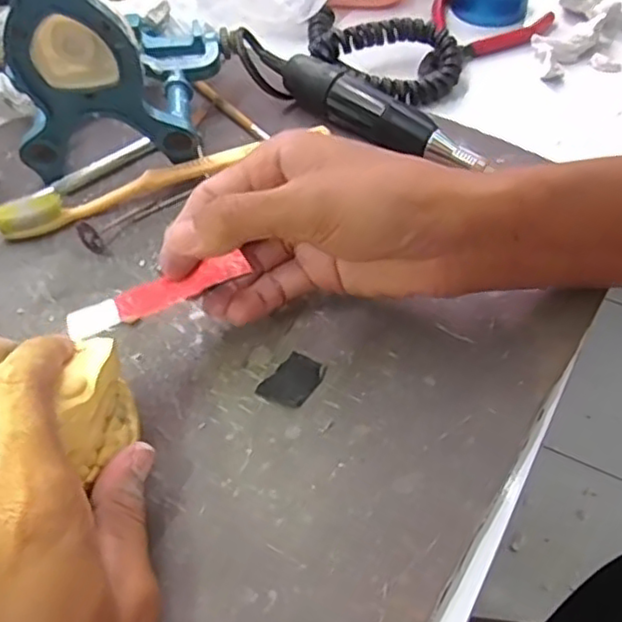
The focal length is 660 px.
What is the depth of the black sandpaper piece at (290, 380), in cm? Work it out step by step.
Edge pixels: (270, 402), (313, 359)
True size ~ 2.7 cm
Size in pixels = sqrt((313 - 270)**2 + (402 - 359)**2) = 61 px
Depth = focal length * true size / size in pixels = 660 * 2.7 / 61 = 29.2 cm
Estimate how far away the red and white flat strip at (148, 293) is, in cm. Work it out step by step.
Edge pixels: (67, 332), (246, 258)
True size ~ 8.0 cm
Size in pixels = sqrt((246 - 67)**2 + (332 - 258)**2) = 194 px
Depth = focal length * true size / size in pixels = 660 * 8.0 / 194 = 27.2 cm
